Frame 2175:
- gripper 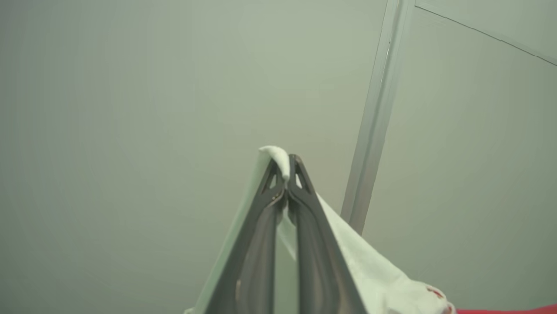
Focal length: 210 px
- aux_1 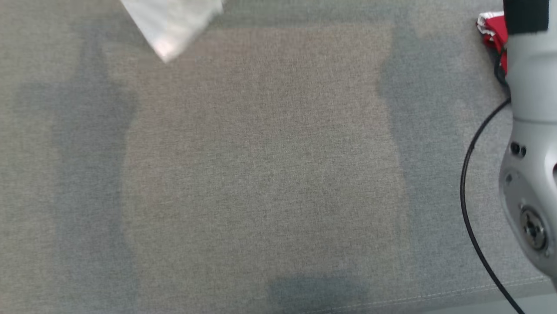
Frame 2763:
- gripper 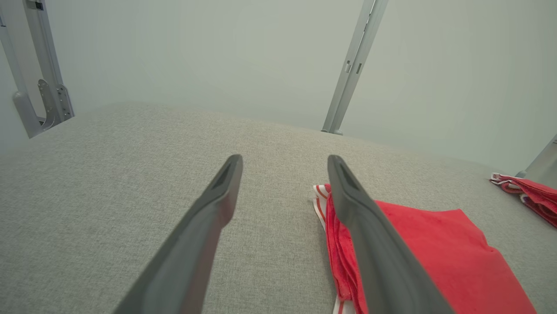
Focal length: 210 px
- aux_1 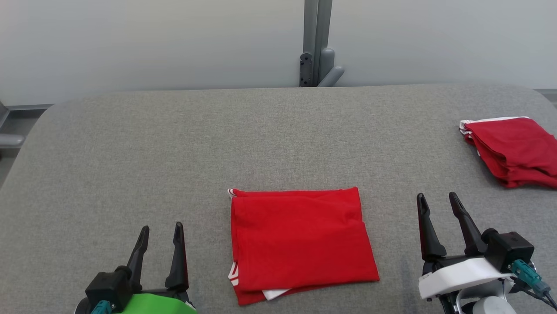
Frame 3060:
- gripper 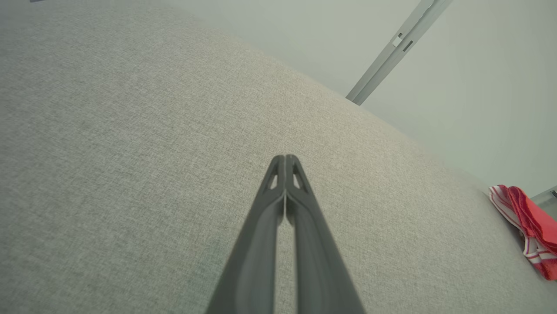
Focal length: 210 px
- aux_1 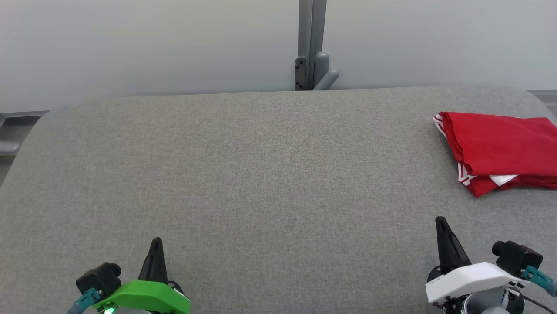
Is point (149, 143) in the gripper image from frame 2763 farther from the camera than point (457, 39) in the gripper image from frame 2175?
No

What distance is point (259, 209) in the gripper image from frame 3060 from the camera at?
7.2 centimetres

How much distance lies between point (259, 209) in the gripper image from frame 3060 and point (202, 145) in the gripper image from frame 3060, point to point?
13.8 centimetres

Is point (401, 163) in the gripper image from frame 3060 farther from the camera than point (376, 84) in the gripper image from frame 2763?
No

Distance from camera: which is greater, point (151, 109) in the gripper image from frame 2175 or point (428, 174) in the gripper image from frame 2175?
Point (428, 174) in the gripper image from frame 2175

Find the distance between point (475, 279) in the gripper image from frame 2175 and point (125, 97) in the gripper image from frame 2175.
103.6 centimetres

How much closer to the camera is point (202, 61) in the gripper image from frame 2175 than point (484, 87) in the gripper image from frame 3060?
25.6 centimetres

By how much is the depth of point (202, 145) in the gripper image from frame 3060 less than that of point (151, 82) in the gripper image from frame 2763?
54.5 centimetres

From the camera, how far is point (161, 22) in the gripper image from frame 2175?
40.4 centimetres

